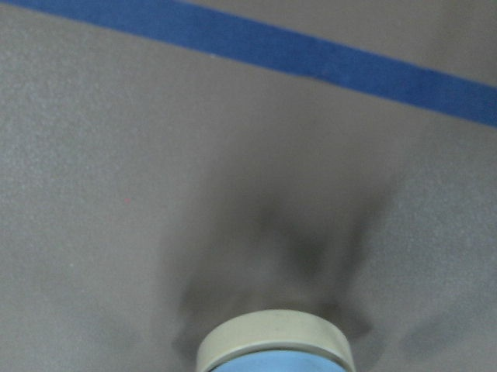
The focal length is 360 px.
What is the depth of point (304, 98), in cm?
10.6
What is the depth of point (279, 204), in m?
0.13
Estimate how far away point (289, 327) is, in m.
0.14
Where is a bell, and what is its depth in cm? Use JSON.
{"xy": [276, 345], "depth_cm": 13.1}
